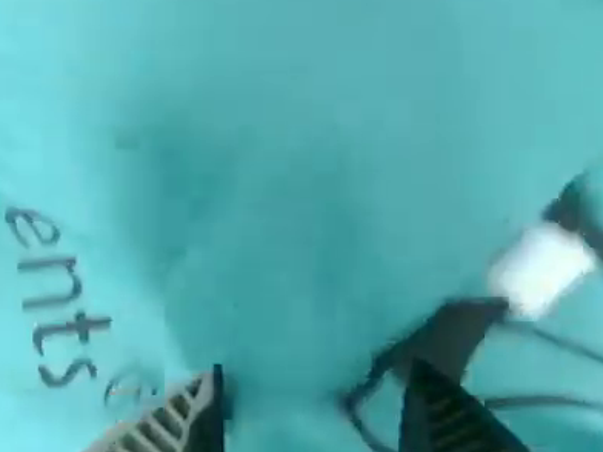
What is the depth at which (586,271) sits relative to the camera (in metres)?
0.15

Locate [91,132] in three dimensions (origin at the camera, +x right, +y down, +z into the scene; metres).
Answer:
(-0.045, -0.020, 0.149)

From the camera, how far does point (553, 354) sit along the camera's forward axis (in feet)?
0.48

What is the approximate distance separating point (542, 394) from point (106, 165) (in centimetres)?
10.4

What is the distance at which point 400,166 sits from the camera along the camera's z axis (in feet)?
0.49

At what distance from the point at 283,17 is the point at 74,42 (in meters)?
0.04

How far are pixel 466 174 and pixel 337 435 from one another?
0.06 meters

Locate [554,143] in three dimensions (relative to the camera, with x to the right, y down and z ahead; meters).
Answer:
(0.052, -0.017, 0.147)

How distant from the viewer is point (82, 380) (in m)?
0.16

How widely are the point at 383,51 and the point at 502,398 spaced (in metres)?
0.07

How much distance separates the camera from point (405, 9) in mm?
143

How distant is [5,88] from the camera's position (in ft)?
0.49

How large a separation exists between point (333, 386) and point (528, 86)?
0.249 ft

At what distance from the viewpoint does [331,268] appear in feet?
0.50

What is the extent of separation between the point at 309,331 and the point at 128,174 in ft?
0.17

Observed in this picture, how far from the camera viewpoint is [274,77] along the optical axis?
0.481 feet

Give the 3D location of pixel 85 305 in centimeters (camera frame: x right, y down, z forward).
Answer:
(-5.0, 1.8, 15.8)

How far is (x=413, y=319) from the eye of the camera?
5.98 inches
